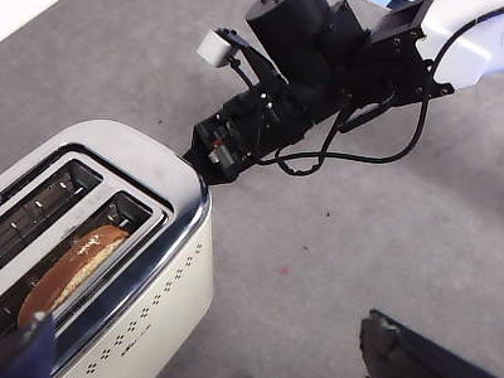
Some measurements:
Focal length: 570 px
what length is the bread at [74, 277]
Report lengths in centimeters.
9.6
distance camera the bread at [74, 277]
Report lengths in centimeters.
39.5
